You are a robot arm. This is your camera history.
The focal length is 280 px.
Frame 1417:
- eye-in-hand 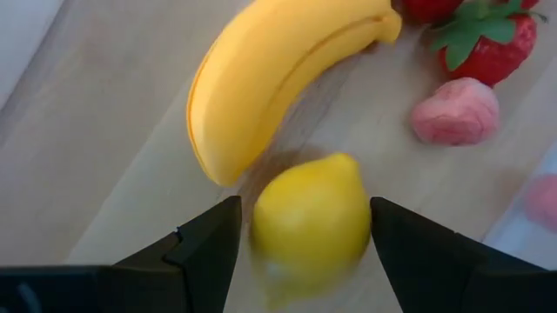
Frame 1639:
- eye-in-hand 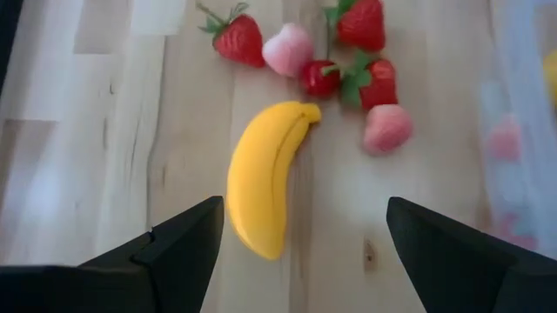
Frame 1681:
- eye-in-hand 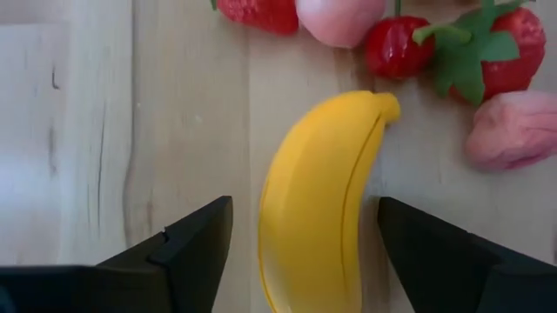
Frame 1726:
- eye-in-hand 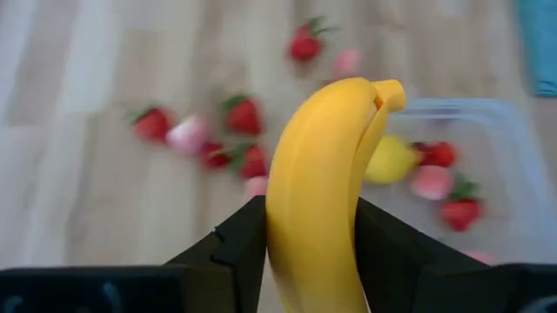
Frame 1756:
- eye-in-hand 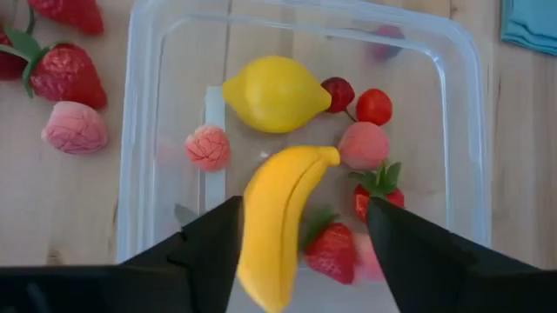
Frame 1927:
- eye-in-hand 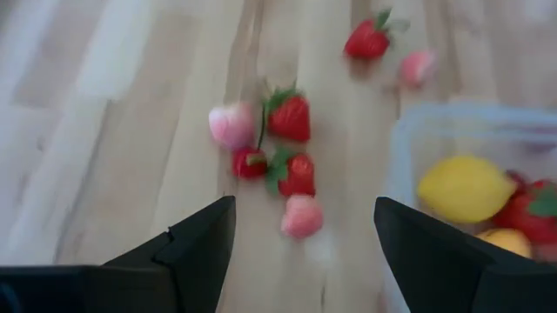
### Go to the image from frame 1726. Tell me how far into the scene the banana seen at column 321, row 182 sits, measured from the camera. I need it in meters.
0.091

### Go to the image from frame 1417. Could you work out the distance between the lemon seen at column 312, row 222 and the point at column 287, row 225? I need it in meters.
0.008

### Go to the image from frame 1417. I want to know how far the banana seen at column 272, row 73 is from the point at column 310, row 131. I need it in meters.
0.039

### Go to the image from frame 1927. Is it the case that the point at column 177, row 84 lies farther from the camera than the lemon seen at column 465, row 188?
Yes

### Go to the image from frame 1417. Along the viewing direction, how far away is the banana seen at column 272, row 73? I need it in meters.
0.092

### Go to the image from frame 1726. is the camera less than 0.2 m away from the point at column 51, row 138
No

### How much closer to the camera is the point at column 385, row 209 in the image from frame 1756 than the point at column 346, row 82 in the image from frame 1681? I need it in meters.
0.027

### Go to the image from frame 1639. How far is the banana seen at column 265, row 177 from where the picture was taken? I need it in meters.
0.155

